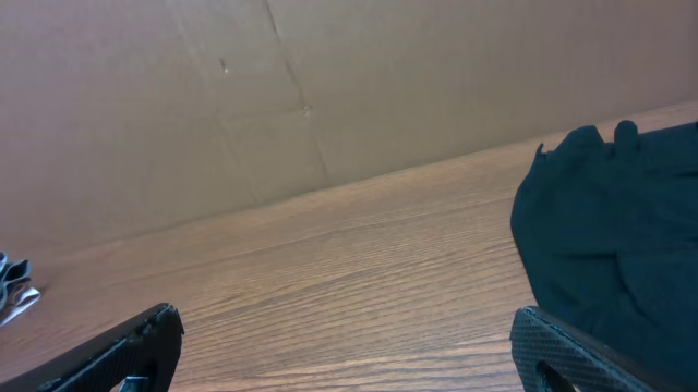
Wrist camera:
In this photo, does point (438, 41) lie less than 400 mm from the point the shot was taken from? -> Nope.
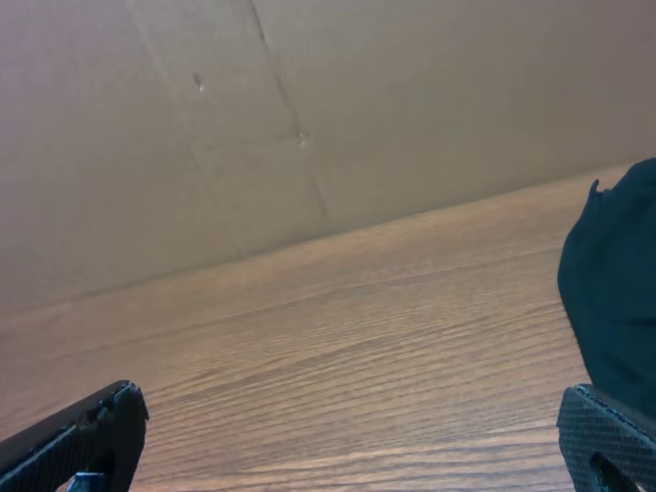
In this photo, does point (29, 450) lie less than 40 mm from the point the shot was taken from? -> Nope.
